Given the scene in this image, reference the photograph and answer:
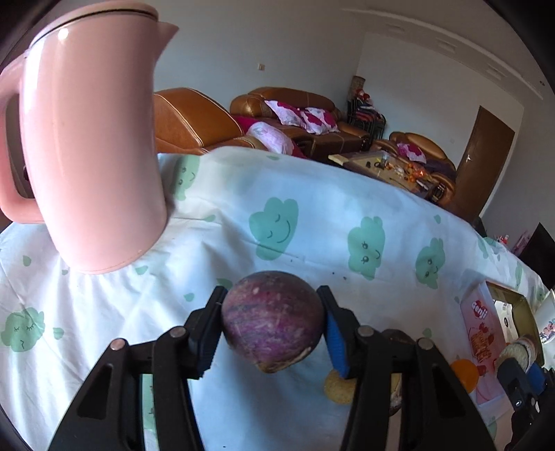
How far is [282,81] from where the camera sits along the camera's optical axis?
92.05 inches

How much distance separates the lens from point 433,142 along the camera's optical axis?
2.69 m

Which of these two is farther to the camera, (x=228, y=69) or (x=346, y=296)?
(x=228, y=69)

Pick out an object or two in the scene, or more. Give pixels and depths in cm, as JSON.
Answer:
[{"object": "round purple fruit", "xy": [272, 319], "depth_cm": 8.0}, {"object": "tabletop", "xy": [312, 243], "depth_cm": 20.1}]

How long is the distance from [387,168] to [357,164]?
1.342 feet

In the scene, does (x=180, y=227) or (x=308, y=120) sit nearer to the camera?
(x=180, y=227)

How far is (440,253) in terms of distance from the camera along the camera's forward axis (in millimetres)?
195

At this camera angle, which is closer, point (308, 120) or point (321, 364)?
point (321, 364)

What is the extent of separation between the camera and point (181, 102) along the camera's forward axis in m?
0.83

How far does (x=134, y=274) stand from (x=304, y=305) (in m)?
0.15

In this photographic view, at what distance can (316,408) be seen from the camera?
0.10 meters

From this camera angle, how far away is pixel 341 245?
0.659ft

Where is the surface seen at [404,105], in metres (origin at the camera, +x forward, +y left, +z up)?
(2.883, -2.556, 2.523)

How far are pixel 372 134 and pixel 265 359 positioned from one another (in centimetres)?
407.7

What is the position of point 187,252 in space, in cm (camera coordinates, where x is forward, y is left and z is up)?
(17.1, 7.1, -1.3)

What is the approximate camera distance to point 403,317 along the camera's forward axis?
0.16m

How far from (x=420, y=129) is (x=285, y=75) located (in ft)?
8.85

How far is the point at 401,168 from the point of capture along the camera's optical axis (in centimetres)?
169.4
